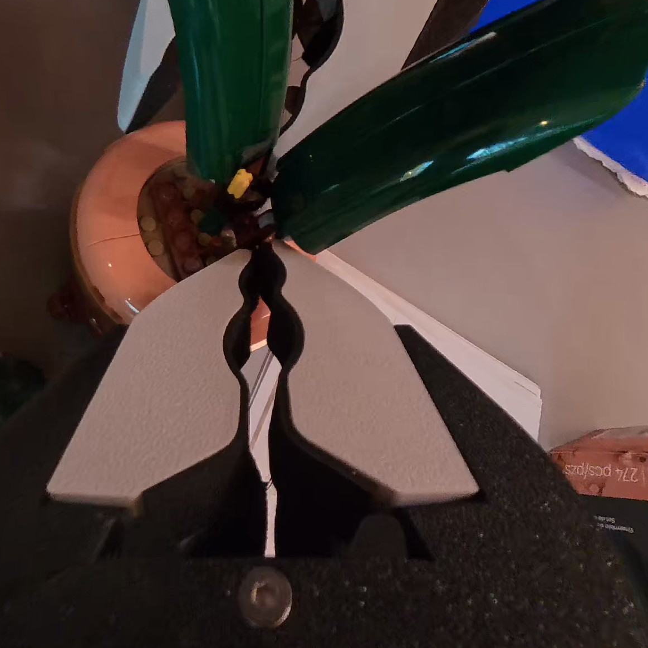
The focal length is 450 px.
- Camera-to-point at <411, 343> range?
- 3.7 in
- Along the viewing direction, how far away is the point at <573, 493>?
- 2.8 in
- Of the two, the point at <181, 521> and the point at <239, 526>, which is closest to the camera?
- the point at <181, 521>
